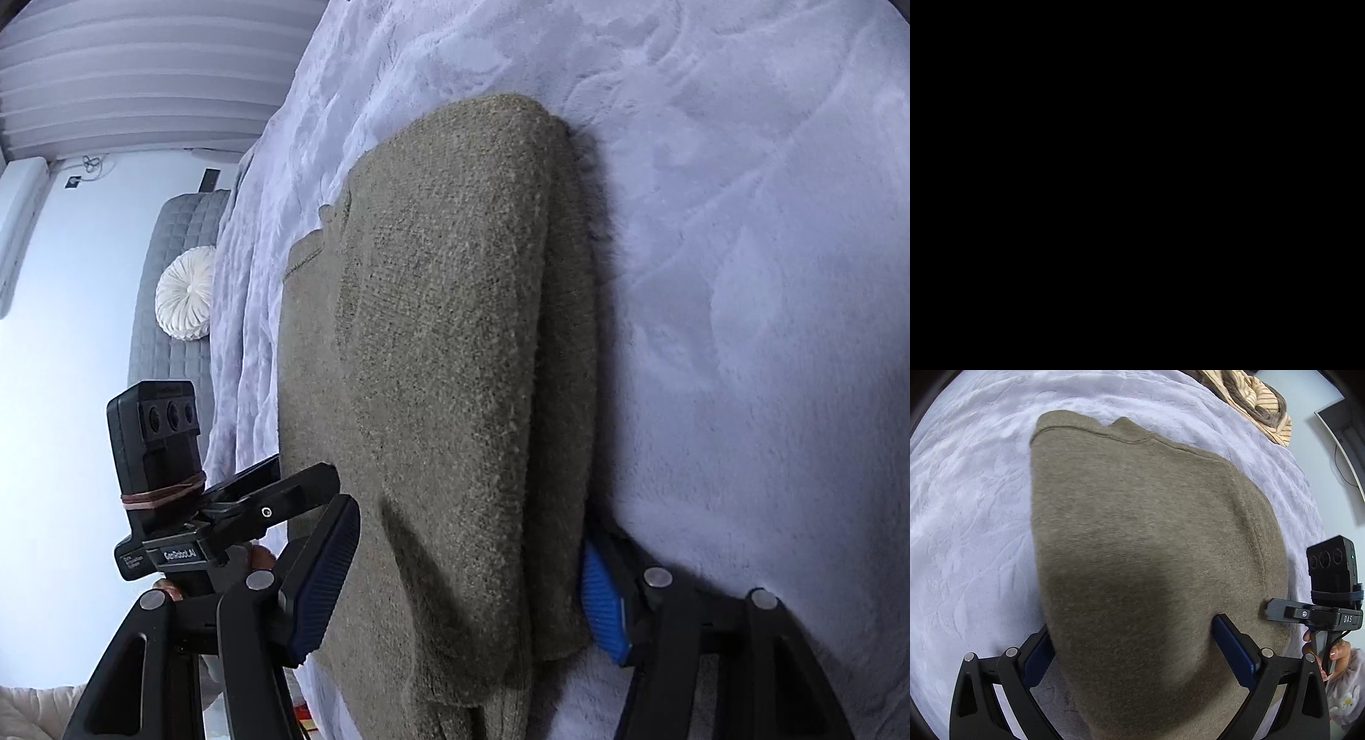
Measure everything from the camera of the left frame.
Q: Report the depth value at the garment near column 453, row 375. (Unit: cm) Round it.
A: 9cm.
Q: Give me the range from the camera to pixel column 687, row 346. (Unit: cm) Round it.
A: 7cm.
Q: Which is closer to the camera if you compare pixel column 261, row 386 and the grey quilted headboard near column 174, row 221?
A: Pixel column 261, row 386.
